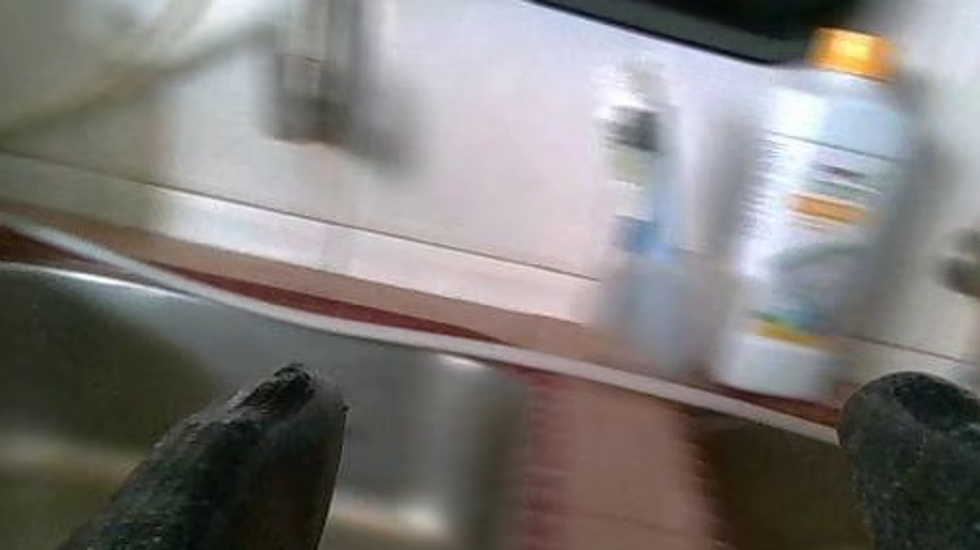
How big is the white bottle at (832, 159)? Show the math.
Physical size ≈ 22.7 cm
Endpoints: (780, 395), (861, 33)
Size in pixels = sqrt((861 - 780)^2 + (395 - 33)^2) = 371 px
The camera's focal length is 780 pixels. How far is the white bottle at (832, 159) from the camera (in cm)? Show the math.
Depth = focal length * physical size / size in pixels = 780 * 22.7 / 371 = 47.7 cm
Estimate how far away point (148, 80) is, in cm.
54.8
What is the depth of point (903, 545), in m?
0.088
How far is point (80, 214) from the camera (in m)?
0.579
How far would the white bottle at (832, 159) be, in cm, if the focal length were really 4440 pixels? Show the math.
Depth = focal length * physical size / size in pixels = 4440 * 22.7 / 371 = 271.7 cm
